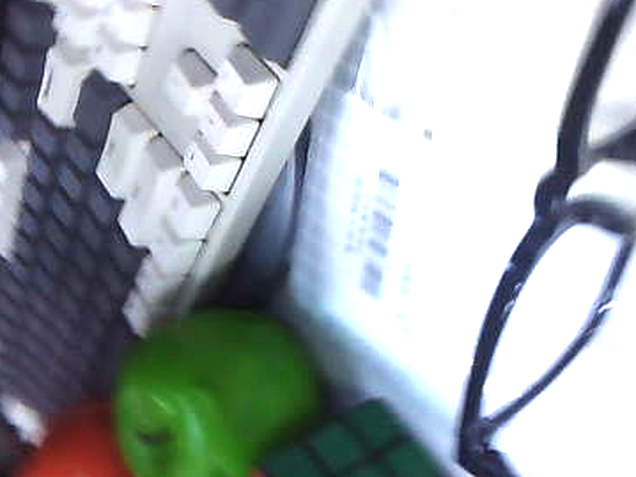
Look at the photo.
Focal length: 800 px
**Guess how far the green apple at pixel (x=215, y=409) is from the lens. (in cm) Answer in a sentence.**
From the viewpoint of this photo, the green apple at pixel (x=215, y=409) is 28.8 cm away.

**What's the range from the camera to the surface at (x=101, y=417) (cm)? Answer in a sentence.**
The picture puts the surface at (x=101, y=417) at a depth of 35.2 cm.

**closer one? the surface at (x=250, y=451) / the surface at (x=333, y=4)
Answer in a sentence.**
In this photo, of the surface at (x=250, y=451) and the surface at (x=333, y=4), the one closer to the camera is the surface at (x=333, y=4).

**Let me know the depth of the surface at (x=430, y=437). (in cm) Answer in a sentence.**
The picture puts the surface at (x=430, y=437) at a depth of 28.4 cm.

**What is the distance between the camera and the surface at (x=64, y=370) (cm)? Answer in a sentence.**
Relative to the camera, the surface at (x=64, y=370) sits at a depth of 41.4 cm.

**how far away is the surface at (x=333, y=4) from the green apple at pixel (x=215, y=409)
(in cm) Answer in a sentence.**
The segment joining the green apple at pixel (x=215, y=409) and the surface at (x=333, y=4) has a length of 14.7 cm.

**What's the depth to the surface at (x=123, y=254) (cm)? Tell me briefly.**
The depth of the surface at (x=123, y=254) is 33.3 cm.

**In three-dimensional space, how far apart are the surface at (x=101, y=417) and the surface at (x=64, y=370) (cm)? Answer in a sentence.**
The real-world distance between the surface at (x=101, y=417) and the surface at (x=64, y=370) is approximately 7.2 cm.

